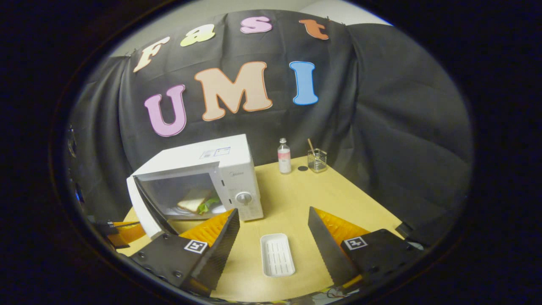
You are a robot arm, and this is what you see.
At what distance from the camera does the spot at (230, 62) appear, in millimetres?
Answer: The distance between the lens and the spot at (230, 62) is 501 mm.
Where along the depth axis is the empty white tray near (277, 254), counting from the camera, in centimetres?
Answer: From where the picture was taken, the empty white tray near (277, 254) is about 26.9 cm away.
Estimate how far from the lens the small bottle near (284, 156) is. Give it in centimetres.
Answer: The distance from the camera to the small bottle near (284, 156) is 65.0 cm.
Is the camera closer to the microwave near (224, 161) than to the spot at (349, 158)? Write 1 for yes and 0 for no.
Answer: 1
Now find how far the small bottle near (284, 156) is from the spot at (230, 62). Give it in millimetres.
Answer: Taking depth into account, the spot at (230, 62) and the small bottle near (284, 156) are 622 mm apart.
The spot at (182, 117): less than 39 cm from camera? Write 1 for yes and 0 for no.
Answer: 0
